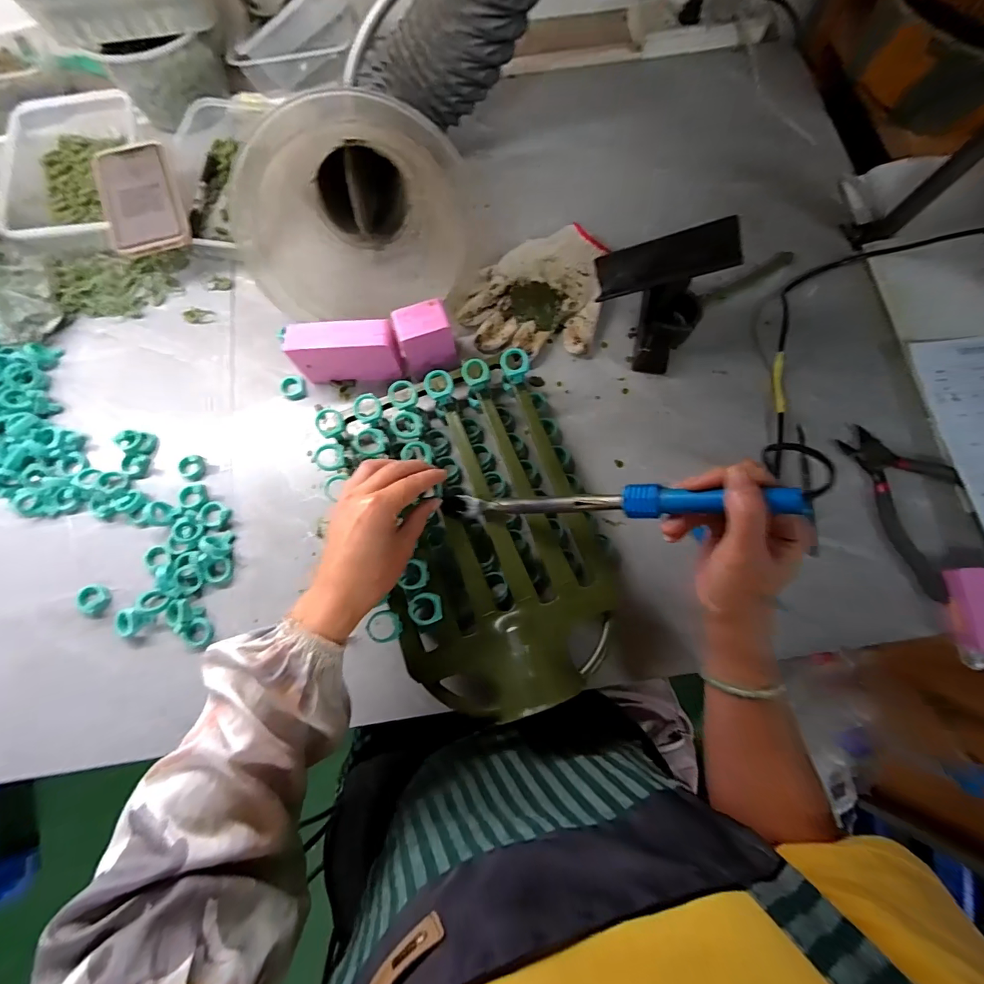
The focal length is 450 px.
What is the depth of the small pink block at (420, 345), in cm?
47.5
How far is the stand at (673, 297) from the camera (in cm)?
45.8
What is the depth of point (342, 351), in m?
0.459
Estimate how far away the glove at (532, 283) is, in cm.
52.3
